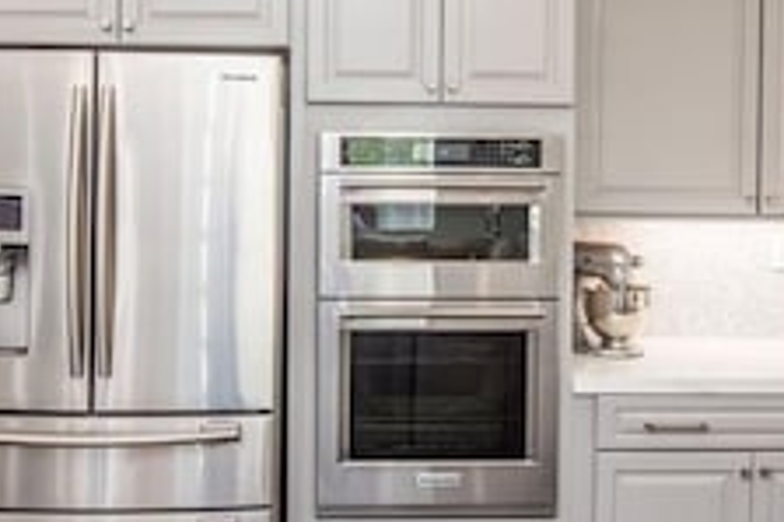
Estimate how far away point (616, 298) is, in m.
2.923
